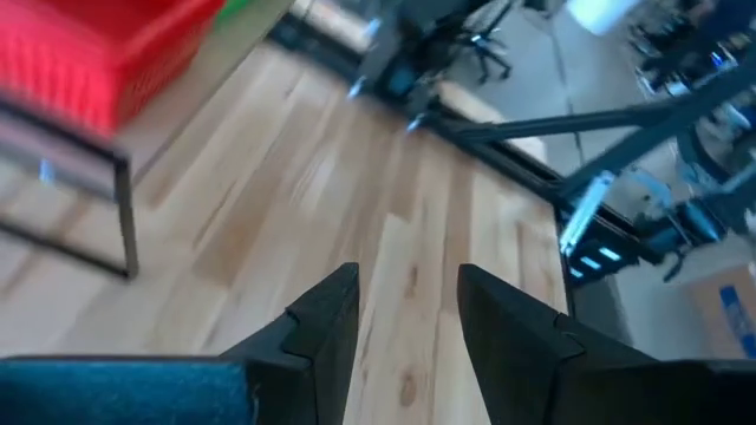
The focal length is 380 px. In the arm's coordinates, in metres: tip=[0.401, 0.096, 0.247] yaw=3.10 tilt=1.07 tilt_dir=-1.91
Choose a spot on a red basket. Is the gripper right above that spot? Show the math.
Red basket: pixel (92, 52)
Where the gripper would land: (235, 418)
Offset right in the picture ≈ -0.123 m
Offset up in the picture ≈ 0.104 m
Picture right, in the arm's axes = (cos(yaw), sin(yaw)) = (cos(3.10), sin(3.10)) = (-0.999, 0.042)
Picture up, in the arm's axes = (-sin(yaw), cos(yaw)) = (-0.042, -0.999)
Move = offset right × picture right + offset up × picture up = -0.123 × (-0.999, 0.042) + 0.104 × (-0.042, -0.999) = (0.119, -0.109) m
Goal = tip + move = (0.401, 0.096) + (0.119, -0.109) = (0.520, -0.013) m
Length of the move = √(0.119² + (-0.109)²) = 0.161 m
Lined up (within 0.02 m)? 0.161 ≥ 0.02, so no
